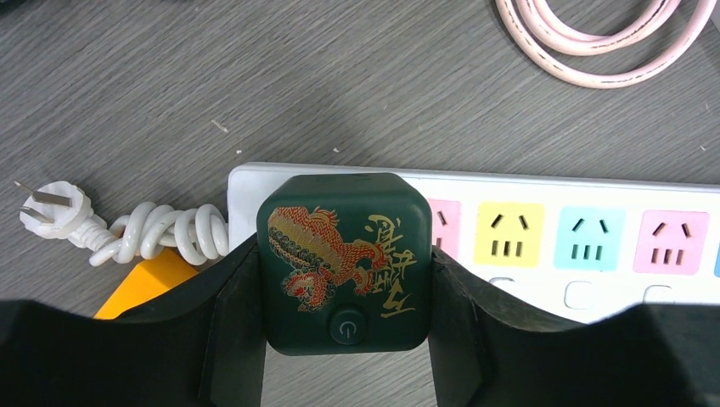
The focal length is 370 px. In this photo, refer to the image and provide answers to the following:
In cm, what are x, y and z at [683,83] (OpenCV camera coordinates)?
(18.0, -6.7, 20.2)

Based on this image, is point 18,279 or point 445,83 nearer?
point 445,83

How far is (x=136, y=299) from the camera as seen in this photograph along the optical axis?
0.19 m

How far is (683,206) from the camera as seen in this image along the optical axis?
0.605 feet

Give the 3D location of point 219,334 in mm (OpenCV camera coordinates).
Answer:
(-28, 26, 73)

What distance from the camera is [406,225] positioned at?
4.38 inches

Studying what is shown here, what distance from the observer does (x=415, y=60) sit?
0.661 feet

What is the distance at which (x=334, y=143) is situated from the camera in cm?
21.0

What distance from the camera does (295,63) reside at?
20.2cm

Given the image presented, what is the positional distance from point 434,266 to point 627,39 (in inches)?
6.65

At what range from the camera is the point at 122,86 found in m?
0.20

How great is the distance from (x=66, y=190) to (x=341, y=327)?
0.609 feet

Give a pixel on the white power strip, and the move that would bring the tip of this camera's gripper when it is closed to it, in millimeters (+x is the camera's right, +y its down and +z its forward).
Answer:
(586, 242), offset (120, 1, 38)

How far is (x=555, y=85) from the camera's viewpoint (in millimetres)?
203

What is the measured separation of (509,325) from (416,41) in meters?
0.17

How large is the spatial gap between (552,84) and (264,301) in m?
0.19

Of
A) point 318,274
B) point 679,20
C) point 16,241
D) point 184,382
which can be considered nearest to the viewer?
point 184,382

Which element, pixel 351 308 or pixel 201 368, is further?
pixel 351 308

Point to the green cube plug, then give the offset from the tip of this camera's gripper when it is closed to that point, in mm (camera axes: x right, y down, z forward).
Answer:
(344, 246), offset (-2, -6, -38)
